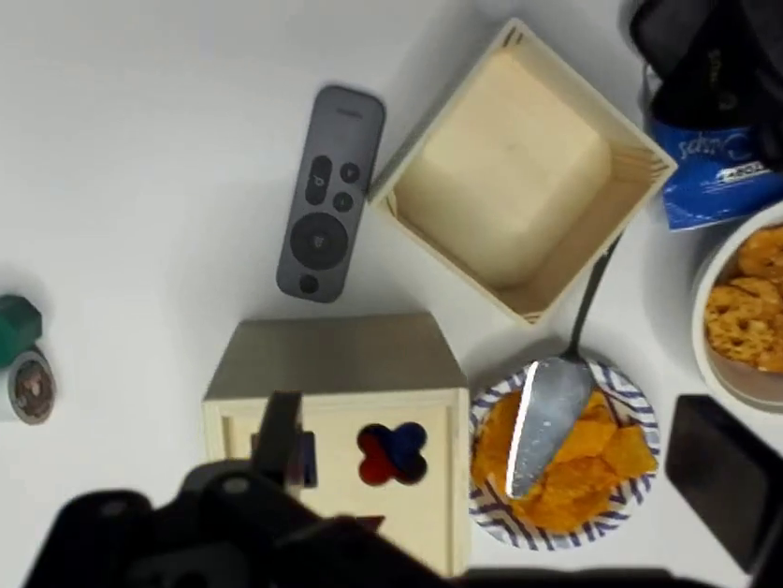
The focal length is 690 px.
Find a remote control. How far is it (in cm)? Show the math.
Location: (346, 110)
Edges: (306, 299), (354, 91)
Size in pixels = sqrt((354 - 306)^2 + (299 - 91)^2) = 213 px
Physical size ≈ 14.0 cm
Depth = focal length * physical size / size in pixels = 690 * 14.0 / 213 = 45.4 cm
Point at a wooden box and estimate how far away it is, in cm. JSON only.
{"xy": [371, 368], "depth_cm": 39.0}
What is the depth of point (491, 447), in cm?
49.2
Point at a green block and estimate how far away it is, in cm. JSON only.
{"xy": [1, 329], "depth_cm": 44.0}
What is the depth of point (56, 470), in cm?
51.9
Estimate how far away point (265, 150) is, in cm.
45.2
